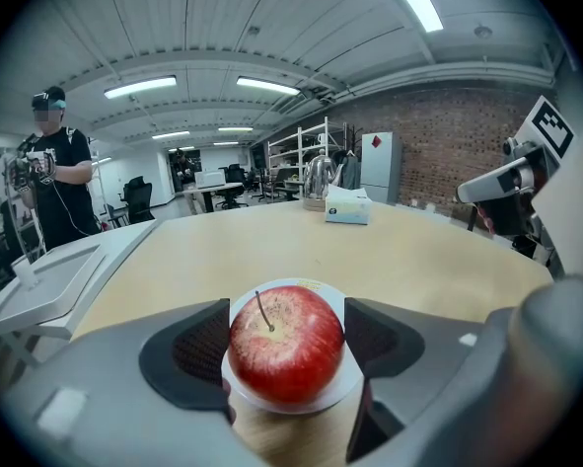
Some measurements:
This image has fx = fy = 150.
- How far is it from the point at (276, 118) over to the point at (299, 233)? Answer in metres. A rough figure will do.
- Approx. 5.5 metres.
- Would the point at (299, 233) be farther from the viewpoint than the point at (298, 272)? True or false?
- True.
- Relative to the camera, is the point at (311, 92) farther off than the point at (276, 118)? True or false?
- False.
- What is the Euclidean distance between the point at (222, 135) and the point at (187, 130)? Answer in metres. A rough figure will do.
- Approx. 1.3 metres.
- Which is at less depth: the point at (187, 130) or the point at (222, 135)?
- The point at (187, 130).
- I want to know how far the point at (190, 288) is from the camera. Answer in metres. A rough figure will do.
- Approx. 0.2 metres.
